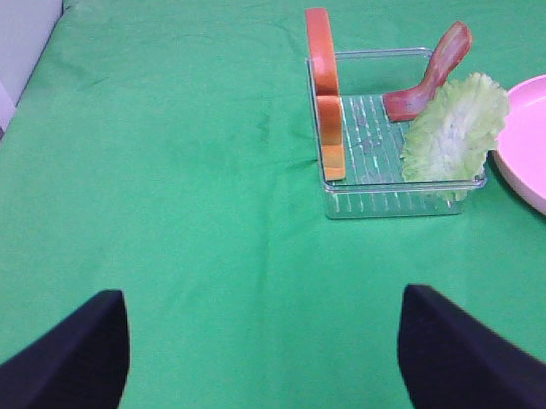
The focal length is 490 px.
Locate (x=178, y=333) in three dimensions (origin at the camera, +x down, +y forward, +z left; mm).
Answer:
(98, 377, 71)

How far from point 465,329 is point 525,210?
1.301ft

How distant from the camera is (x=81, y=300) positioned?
1.299ft

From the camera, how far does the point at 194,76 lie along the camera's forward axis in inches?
22.82

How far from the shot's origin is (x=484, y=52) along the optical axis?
1.957 ft

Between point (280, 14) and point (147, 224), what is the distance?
373 mm

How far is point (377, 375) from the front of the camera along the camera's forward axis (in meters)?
0.356

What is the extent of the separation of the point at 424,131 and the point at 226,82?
0.230 meters

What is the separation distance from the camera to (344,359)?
1.193 feet

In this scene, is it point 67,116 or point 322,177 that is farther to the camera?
point 67,116

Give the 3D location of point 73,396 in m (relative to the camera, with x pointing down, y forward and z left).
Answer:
(0.034, 0.089, 0.036)

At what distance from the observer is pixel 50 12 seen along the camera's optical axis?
0.641 metres

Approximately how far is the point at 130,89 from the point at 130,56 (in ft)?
0.216

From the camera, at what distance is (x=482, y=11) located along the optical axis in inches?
25.80

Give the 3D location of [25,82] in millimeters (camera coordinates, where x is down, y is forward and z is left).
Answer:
(-143, 572, 289)

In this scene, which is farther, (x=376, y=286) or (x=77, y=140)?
(x=77, y=140)

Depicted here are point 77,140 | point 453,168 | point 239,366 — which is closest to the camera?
point 239,366

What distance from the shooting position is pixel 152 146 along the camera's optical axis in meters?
0.506

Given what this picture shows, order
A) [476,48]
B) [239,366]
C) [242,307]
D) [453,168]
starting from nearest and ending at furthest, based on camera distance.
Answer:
[239,366] → [242,307] → [453,168] → [476,48]

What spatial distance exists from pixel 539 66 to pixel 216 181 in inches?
15.69

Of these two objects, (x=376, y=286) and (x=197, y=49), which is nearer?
(x=376, y=286)

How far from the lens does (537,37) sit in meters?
0.614

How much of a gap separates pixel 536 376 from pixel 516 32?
0.648m
